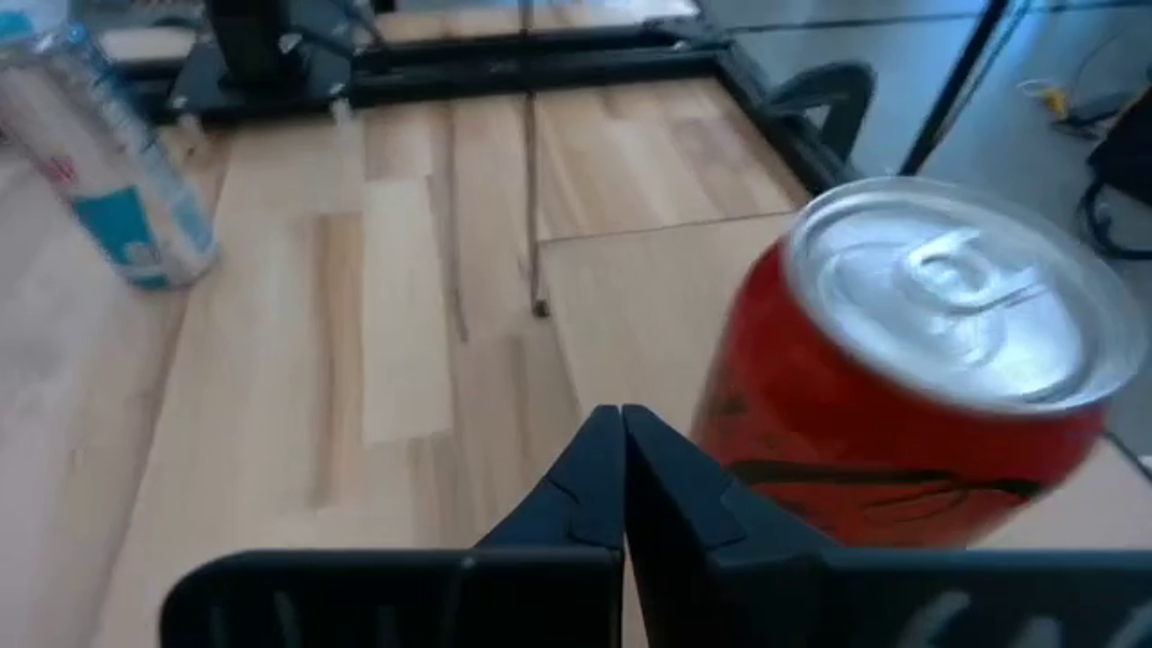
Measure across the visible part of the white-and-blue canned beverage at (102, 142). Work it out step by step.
Actual size ≈ 4.9 cm
Endpoints: (49, 181), (140, 116)
Apparent size = √((140 − 49)² + (181 − 116)²) = 112 px
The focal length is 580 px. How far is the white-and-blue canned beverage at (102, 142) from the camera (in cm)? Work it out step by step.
Depth = focal length × actual size / apparent size = 580 × 4.9 / 112 = 25.4 cm
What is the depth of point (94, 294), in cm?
31.9
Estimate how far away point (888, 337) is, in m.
0.095
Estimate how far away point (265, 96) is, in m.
0.424
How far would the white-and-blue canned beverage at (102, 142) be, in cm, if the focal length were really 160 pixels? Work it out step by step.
Depth = focal length × actual size / apparent size = 160 × 4.9 / 112 = 7.0 cm
